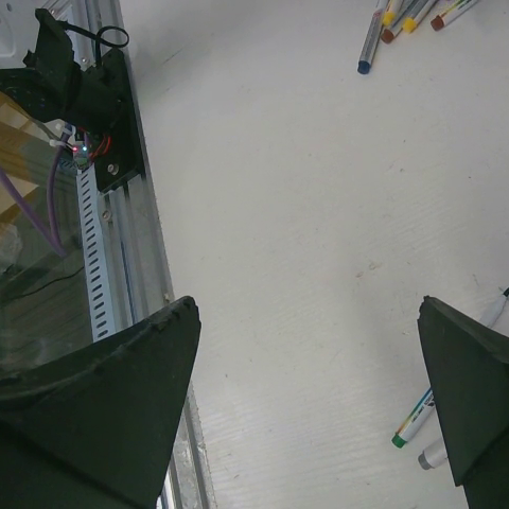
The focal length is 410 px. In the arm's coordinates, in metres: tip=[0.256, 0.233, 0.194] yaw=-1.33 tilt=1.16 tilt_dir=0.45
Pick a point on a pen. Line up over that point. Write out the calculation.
Pen: pixel (367, 55)
Where the gripper would land: (416, 331)
Error right in the picture ≈ -0.026 m
Error up in the picture ≈ 0.239 m
Picture right, in the arm's axes = (cos(yaw), sin(yaw)) = (cos(-1.33), sin(-1.33)) = (0.238, -0.971)
Picture up, in the arm's axes = (-sin(yaw), cos(yaw)) = (0.971, 0.238)
Move = error right * picture right + error up * picture up = -0.026 * (0.238, -0.971) + 0.239 * (0.971, 0.238) = (0.226, 0.082) m
Target = tip + move = (0.256, 0.233) + (0.226, 0.082) = (0.482, 0.315) m
Distance to move = sqrt(0.226^2 + 0.082^2) = 0.240 m
Already lined up (within 0.02 m)? 0.240 >= 0.02, so no
